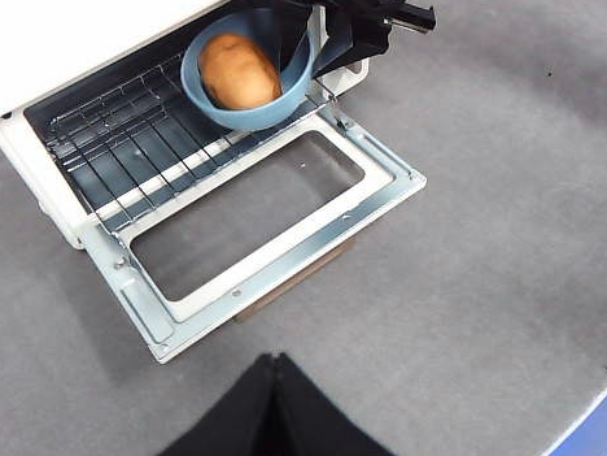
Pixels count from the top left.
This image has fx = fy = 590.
Measured left/right from the fingertips, the potato sits 3.1 centimetres to the left.
Seen from the camera, the potato lies at a depth of 52.2 centimetres.
For the fingers to point right at the potato, the wrist-cam view says move up.
